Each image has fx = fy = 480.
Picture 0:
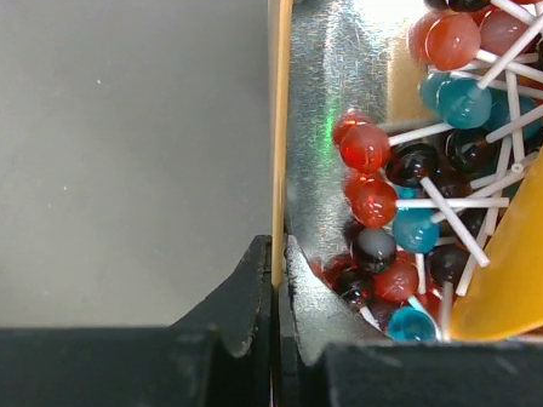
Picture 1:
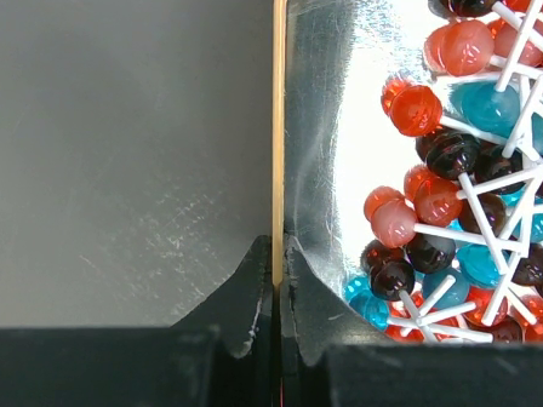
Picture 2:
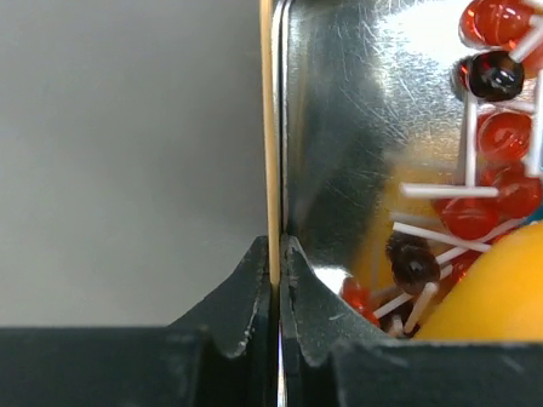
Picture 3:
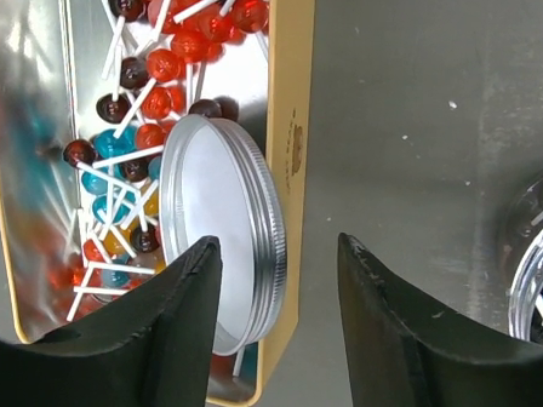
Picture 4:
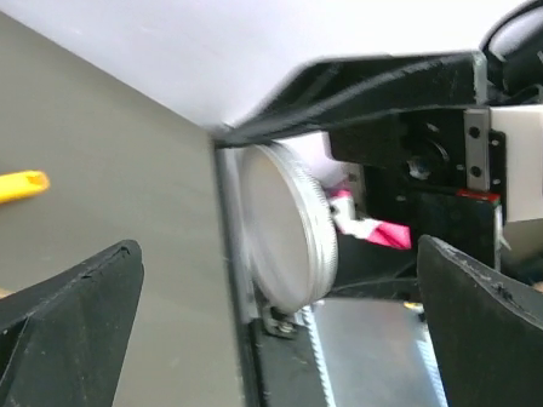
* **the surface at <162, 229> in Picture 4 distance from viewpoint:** 600 millimetres
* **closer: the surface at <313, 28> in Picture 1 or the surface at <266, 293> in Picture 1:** the surface at <266, 293> in Picture 1
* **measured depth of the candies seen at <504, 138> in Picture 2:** 129 millimetres
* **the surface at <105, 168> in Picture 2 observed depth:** 167 millimetres
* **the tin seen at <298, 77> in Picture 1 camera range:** 137 millimetres
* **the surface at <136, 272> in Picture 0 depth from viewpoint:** 243 millimetres
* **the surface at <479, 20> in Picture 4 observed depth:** 785 millimetres
